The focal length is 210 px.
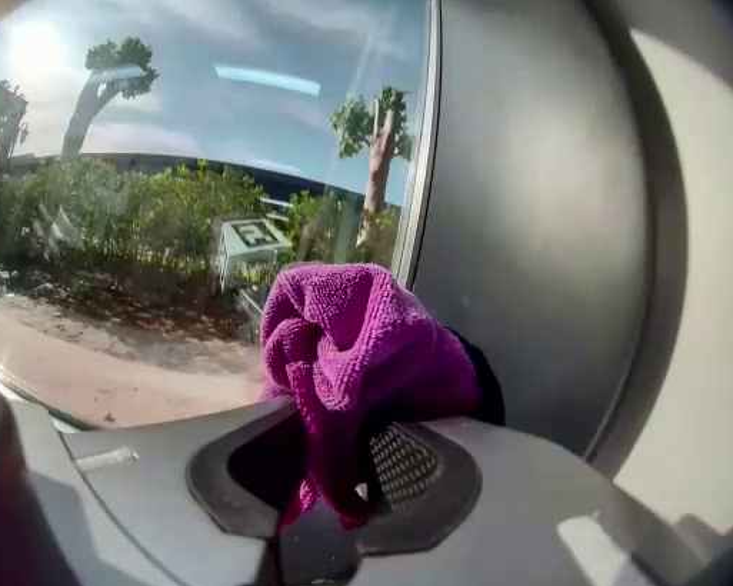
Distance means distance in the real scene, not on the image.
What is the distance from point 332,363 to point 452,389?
58 mm

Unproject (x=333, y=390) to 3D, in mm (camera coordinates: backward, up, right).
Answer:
(-80, -39, -12)

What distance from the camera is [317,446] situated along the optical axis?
84 mm

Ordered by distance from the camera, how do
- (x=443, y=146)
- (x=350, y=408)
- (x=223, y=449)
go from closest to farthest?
(x=223, y=449) < (x=350, y=408) < (x=443, y=146)

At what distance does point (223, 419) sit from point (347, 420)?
0.050 metres

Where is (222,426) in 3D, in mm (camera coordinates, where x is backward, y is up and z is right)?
(-58, -47, -48)

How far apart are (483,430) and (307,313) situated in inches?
3.26

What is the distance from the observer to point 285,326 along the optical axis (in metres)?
0.091

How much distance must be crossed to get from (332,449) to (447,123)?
193 millimetres

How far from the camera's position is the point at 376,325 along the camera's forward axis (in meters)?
0.082

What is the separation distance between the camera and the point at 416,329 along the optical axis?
86 millimetres

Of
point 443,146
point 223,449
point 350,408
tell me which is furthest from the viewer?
point 443,146

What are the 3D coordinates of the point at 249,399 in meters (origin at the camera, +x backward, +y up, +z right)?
(-0.432, -0.252, -0.269)

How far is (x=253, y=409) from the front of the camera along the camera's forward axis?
7.7 centimetres

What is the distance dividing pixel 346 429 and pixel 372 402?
1.7 centimetres

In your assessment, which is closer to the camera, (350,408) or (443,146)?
(350,408)

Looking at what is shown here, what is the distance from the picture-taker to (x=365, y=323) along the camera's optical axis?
0.085m

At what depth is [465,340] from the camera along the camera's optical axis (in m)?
0.097

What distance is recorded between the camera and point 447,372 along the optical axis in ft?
0.308

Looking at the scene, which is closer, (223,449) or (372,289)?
(223,449)

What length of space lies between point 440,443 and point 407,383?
2.9cm

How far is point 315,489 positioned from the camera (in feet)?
0.292
